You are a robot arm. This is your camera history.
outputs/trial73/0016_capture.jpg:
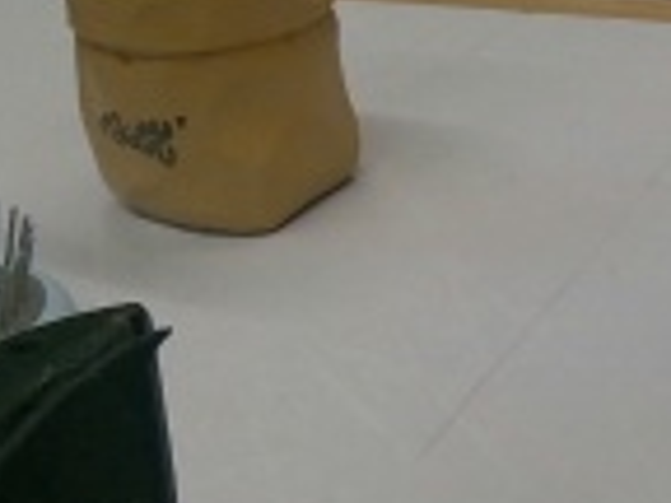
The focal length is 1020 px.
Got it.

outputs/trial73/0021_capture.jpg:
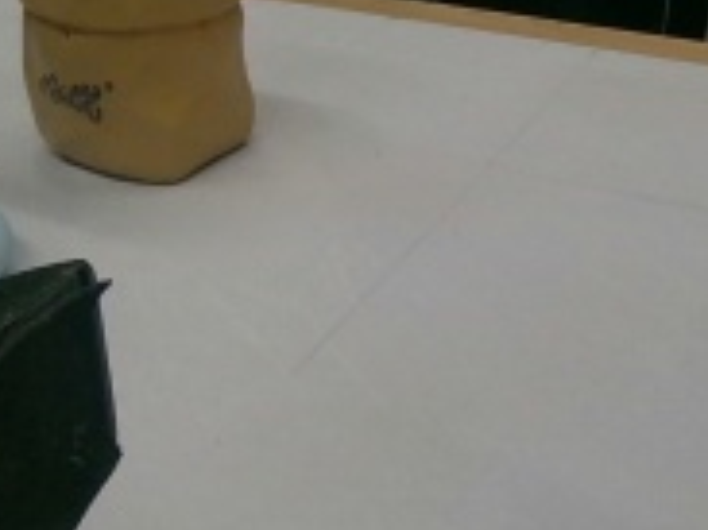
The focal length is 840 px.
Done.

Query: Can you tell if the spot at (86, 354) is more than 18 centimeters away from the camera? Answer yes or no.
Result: no
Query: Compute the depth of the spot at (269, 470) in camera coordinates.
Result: Roughly 20.2 centimeters from the viewpoint.
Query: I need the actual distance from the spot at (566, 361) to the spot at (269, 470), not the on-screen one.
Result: About 8.5 centimeters apart.
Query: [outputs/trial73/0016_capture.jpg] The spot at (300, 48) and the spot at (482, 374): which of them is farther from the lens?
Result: The spot at (300, 48), it's more distant.
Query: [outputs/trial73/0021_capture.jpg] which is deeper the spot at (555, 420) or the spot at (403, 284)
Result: Farther: the spot at (403, 284)
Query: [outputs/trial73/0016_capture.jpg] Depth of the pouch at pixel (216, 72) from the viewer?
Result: Roughly 30.1 centimeters.
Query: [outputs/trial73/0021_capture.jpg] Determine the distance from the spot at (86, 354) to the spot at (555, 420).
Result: Roughly 14.9 centimeters.
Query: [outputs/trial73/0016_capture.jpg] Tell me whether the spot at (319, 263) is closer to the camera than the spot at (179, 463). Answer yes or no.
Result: no
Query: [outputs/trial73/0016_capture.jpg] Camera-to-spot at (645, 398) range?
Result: It's about 22.3 centimeters away.
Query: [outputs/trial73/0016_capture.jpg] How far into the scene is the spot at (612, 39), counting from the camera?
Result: It's about 43.5 centimeters away.
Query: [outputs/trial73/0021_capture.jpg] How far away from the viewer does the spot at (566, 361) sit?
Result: 22.8 centimeters from the camera.
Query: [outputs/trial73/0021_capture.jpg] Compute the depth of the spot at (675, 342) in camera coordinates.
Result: About 23.3 centimeters.
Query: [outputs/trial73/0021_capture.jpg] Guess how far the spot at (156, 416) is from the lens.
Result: I'd estimate 21.9 centimeters.
